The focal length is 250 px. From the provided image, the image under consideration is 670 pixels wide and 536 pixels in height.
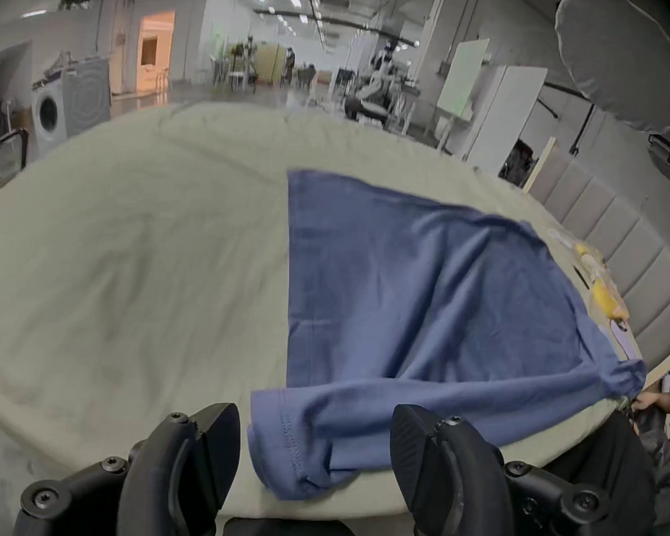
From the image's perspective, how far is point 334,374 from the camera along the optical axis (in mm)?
172

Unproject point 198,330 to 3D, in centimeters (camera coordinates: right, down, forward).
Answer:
(-9.9, 4.4, 16.4)

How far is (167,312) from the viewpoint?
16.6 cm

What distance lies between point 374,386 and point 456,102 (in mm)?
4459

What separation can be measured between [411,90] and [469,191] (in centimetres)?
393.6

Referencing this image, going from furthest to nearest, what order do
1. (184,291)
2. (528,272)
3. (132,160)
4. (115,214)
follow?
1. (528,272)
2. (132,160)
3. (115,214)
4. (184,291)

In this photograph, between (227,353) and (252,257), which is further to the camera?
(252,257)

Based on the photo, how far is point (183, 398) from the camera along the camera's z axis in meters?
0.128

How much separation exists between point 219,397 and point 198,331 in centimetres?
5.3

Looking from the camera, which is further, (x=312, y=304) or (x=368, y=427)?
(x=312, y=304)

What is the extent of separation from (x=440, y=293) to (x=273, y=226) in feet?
0.641

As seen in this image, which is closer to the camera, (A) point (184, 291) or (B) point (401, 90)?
(A) point (184, 291)

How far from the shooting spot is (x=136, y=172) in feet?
0.997

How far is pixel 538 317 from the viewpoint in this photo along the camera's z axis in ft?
1.004

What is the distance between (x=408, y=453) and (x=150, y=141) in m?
0.641

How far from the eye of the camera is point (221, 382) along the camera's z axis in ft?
0.474

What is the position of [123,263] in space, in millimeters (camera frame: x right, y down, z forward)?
(-196, -10, 183)

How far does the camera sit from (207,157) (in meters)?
0.375

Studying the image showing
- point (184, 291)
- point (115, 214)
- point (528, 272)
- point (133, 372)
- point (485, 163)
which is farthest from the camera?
point (485, 163)

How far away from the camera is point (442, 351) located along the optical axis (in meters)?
0.208

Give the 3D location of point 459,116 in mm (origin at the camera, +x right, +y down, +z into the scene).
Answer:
(1862, -2272, 3110)

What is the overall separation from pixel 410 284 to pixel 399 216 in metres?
0.140

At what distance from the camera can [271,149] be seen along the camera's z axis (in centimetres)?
45.3
